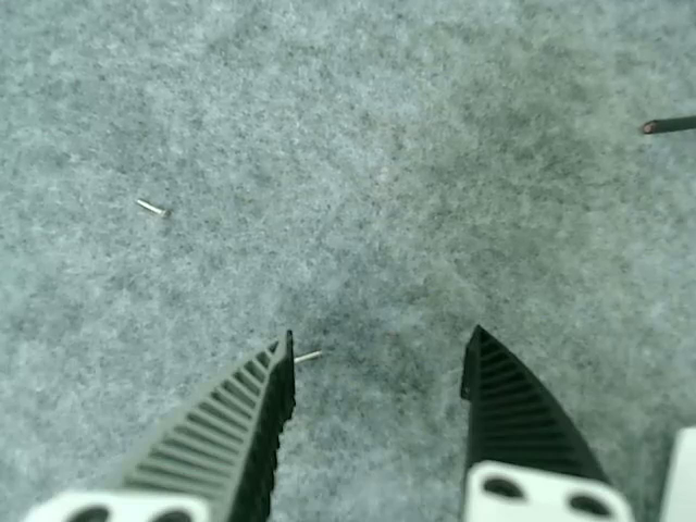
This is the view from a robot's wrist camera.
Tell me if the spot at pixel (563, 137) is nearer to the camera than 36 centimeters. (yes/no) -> Yes
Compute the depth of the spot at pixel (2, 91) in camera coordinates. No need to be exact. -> 13 centimeters, roughly.
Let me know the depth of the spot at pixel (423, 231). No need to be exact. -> The depth is 15 centimeters.
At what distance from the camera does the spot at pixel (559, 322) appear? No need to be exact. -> It's about 15 centimeters away.
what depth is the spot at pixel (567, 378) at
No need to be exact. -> Looks like 15 centimeters.
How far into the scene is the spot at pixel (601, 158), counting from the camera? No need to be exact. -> It's roughly 15 centimeters from the lens.
